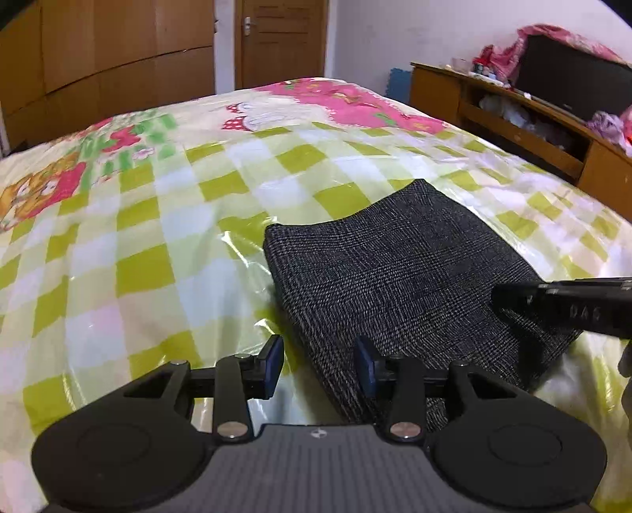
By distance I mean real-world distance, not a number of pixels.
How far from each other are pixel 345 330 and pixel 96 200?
37.7cm

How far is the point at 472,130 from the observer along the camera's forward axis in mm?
1042

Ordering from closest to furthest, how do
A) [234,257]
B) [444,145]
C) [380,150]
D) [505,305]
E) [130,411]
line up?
[130,411] → [505,305] → [234,257] → [380,150] → [444,145]

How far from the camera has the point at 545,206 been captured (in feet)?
1.17

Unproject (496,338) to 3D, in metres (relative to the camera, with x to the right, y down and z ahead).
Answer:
(0.122, 0.043, 0.172)

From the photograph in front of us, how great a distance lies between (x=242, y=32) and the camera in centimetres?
178.5

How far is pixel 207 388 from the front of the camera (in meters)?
0.09

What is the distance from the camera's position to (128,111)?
1.41m

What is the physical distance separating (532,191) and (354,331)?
0.44 m

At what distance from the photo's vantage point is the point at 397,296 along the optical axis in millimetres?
182

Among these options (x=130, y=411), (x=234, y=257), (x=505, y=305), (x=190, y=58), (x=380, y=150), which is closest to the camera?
(x=130, y=411)

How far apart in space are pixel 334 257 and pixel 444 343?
90mm

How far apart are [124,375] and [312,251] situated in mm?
157

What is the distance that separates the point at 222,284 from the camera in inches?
8.94

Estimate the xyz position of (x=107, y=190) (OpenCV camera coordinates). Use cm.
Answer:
(-30.0, -12.1, 32.8)

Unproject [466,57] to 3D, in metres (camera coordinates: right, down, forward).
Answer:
(0.875, -1.282, 1.213)

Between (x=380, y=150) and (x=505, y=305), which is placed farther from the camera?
(x=380, y=150)

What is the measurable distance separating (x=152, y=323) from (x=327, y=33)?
3012 mm

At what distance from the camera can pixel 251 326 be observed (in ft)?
0.67

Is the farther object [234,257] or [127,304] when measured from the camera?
[234,257]

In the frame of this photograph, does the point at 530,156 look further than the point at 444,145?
Yes

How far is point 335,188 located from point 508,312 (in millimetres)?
219

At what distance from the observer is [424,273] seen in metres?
0.20
